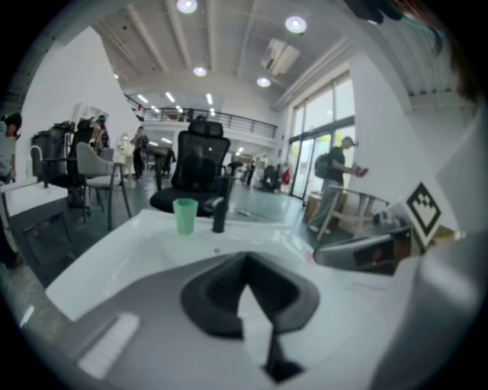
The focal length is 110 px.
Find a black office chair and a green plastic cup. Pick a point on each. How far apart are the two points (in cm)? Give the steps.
Black office chair: pixel (197, 171), depth ≈ 98.9 cm
Green plastic cup: pixel (184, 215), depth ≈ 28.9 cm
Gap across the image ≈ 37.7 cm
Depth gap = 98.9 - 28.9 = 70.0 cm
Distance = √(gap across the image² + depth gap²) = √(37.7² + 70.0²) = 79.5 cm
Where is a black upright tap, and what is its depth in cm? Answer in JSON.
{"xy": [220, 213], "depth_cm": 34.0}
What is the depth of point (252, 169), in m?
5.403
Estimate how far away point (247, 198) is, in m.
3.081
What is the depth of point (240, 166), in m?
0.778
